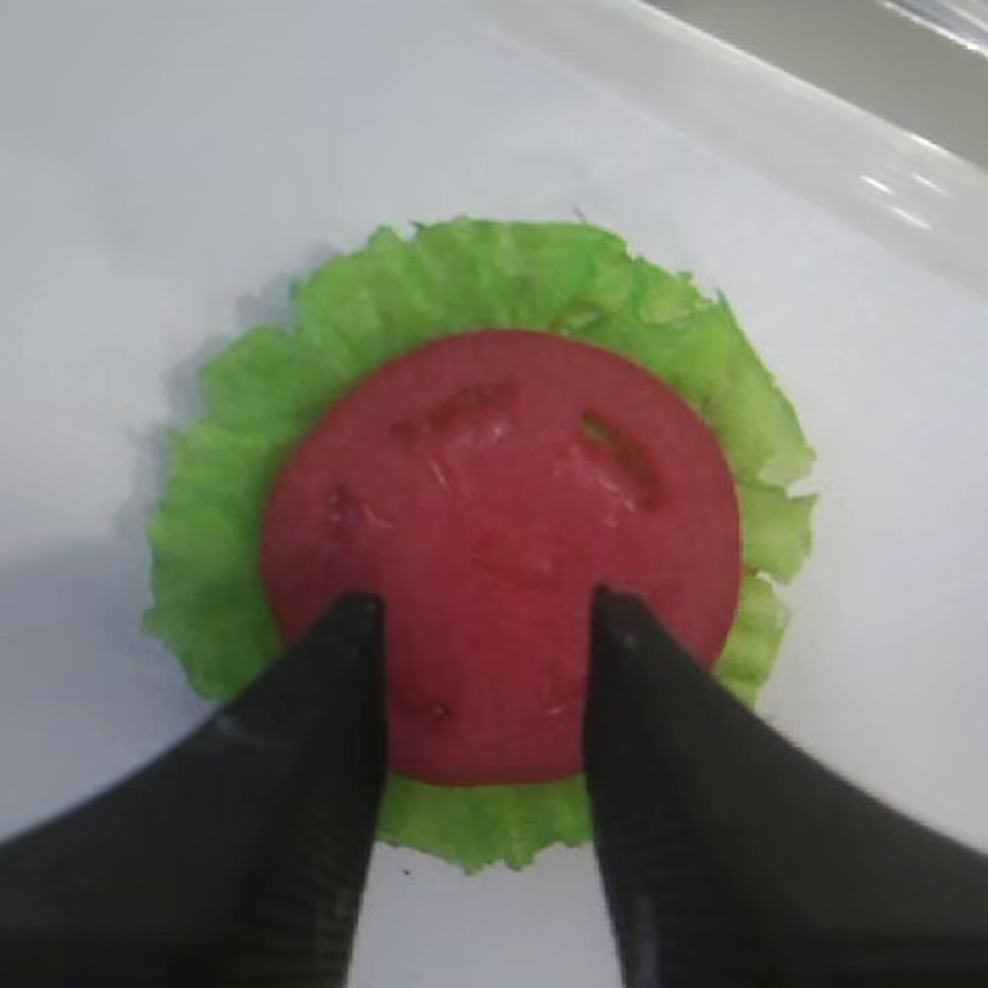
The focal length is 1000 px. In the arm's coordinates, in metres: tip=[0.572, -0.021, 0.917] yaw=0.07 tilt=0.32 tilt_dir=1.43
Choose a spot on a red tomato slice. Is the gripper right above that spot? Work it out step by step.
Red tomato slice: at (509, 472)
Spot straight below the gripper: (470, 599)
Offset right in the picture ≈ 0.007 m
Offset up in the picture ≈ 0.022 m
Picture right, in the arm's axes = (cos(yaw), sin(yaw)) = (cos(0.07), sin(0.07)) = (0.998, 0.070)
Picture up, in the arm's axes = (-sin(yaw), cos(yaw)) = (-0.070, 0.998)
Move = offset right · picture right + offset up · picture up = 0.007 · (0.998, 0.070) + 0.022 · (-0.070, 0.998) = (0.005, 0.022) m
Goal = tip + move = (0.572, -0.021) + (0.005, 0.022) = (0.577, 0.001) m
Distance to move = √(0.005² + 0.022²) = 0.023 m
Lined up (within 0.02 m)? 0.023 ≥ 0.02, so no
